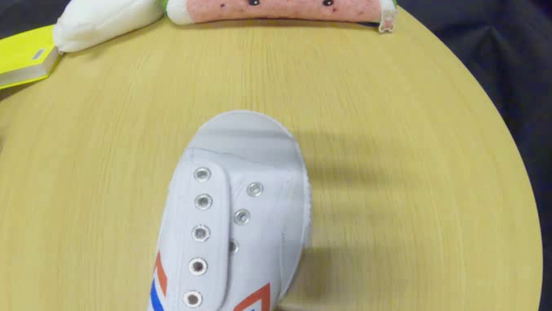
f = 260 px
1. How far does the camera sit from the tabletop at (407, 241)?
166 mm
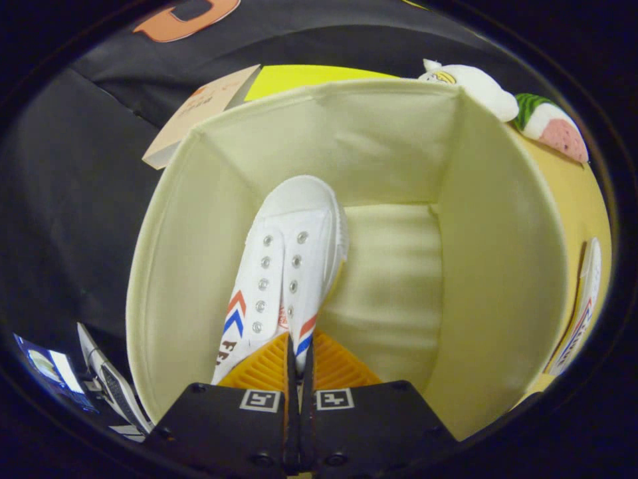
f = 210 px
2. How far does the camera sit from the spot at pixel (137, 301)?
78 mm
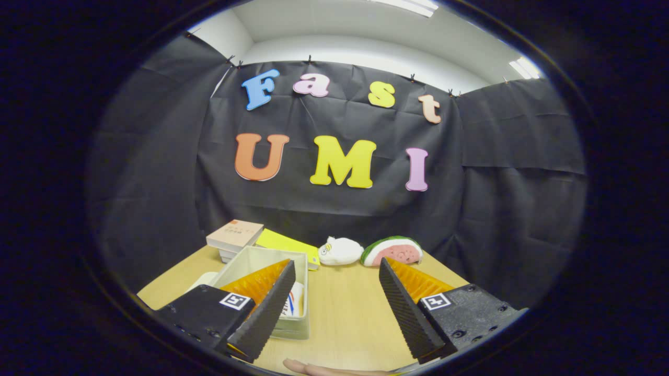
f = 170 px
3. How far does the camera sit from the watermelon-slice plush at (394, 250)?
632 mm
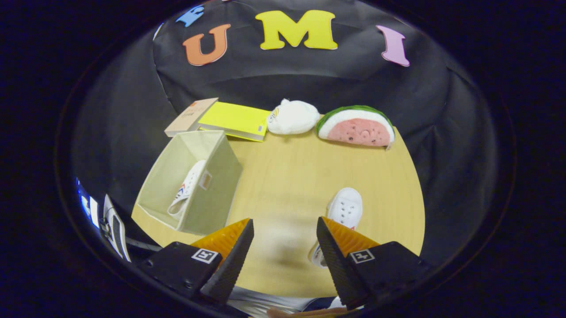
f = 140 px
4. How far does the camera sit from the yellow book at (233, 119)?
496 mm
